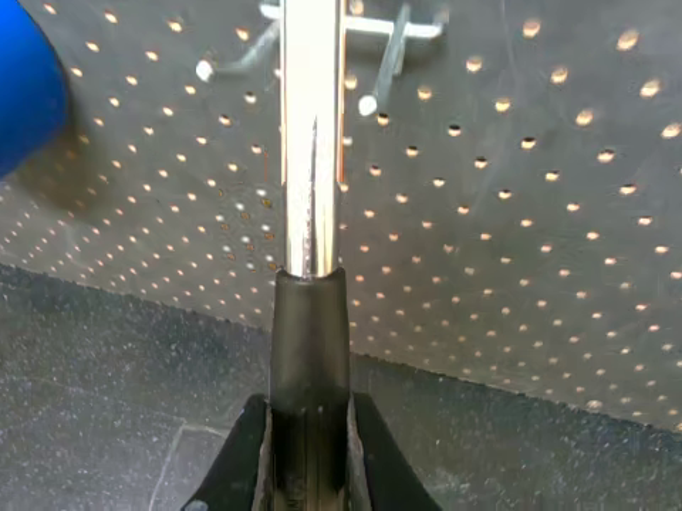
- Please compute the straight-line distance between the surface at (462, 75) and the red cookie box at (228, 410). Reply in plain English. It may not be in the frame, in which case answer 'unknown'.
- unknown
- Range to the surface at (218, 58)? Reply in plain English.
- The range from the camera to the surface at (218, 58) is 6.7in.
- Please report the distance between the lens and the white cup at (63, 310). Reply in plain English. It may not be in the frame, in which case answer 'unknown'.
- unknown
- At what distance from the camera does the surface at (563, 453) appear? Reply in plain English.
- The surface at (563, 453) lies at roughly 11.7in from the camera.
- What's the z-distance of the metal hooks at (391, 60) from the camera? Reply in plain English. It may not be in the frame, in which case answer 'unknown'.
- The distance from the camera to the metal hooks at (391, 60) is 6.1in.
